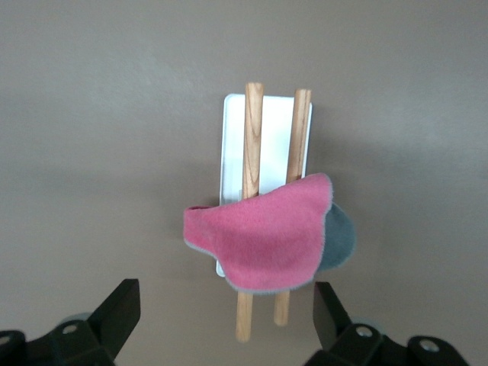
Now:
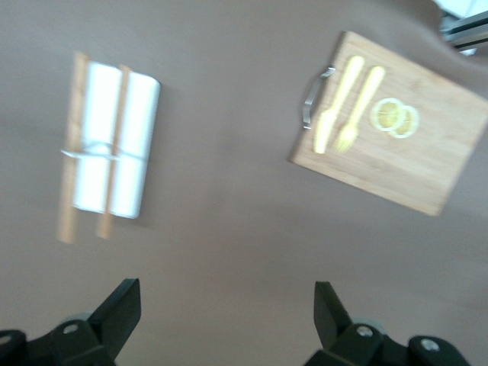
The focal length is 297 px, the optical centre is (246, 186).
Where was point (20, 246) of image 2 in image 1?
[162, 325]
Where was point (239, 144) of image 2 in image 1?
[421, 166]
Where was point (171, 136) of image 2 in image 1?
[330, 170]
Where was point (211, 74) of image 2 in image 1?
[378, 79]
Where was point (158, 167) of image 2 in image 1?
hidden
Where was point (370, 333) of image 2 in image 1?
on the gripper
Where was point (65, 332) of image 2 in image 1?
on the gripper
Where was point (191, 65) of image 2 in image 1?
[351, 73]
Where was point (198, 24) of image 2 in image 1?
[357, 16]
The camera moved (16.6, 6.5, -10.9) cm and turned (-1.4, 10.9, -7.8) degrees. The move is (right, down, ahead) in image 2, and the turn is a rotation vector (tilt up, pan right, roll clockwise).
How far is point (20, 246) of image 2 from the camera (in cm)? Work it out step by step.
Match in image 1: (162, 325)
Lens distortion: small
Corrected for the turn = (162, 325) rotated by (1.4, -10.9, 7.8) degrees = (79, 310)
Disparity in y = 310 − 246 = 64 px
Pixels from centre = 310 − 186 = 124 px
Depth = (focal length × move down − pixels from centre × move ahead) / disparity = (297 × 6.5 − 124 × (-10.9)) / 64 = (1930.5 − (-1351.6)) / 64 = 3282.1 / 64 = 51.3 cm
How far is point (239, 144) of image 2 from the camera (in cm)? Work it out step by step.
Match in image 1: (421, 166)
Lens distortion: small
Corrected for the turn = (421, 166) rotated by (1.4, -10.9, 7.8) degrees = (353, 179)
Disparity in x = 353 − 239 = 114 px
Pixels from centre = 353 − 246 = 107 px
Depth = (focal length × move right − pixels from centre × move ahead) / disparity = (297 × 16.6 − 107 × (-10.9)) / 114 = (4930.2 − (-1166.3)) / 114 = 6096.5 / 114 = 53.5 cm
